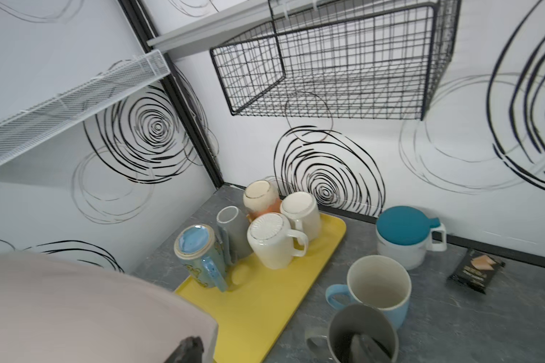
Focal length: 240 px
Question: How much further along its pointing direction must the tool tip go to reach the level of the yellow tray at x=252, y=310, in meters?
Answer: Around 0.279m forward.

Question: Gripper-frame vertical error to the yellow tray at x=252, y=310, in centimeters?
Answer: Move the gripper 29.2cm down.

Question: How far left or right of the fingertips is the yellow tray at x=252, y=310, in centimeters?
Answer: It comes to 4.3cm to the left.

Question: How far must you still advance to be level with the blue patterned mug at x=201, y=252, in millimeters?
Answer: Still 324mm.

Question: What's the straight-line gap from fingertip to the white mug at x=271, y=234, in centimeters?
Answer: roughly 38.9cm

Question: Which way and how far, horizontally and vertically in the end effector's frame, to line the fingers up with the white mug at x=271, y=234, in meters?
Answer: It's 0.006m to the left and 0.171m down in the gripper's frame.

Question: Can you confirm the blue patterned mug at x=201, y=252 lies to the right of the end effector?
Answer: No.

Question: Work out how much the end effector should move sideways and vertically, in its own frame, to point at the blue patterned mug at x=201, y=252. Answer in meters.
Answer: Move 0.140m to the left and 0.192m down.

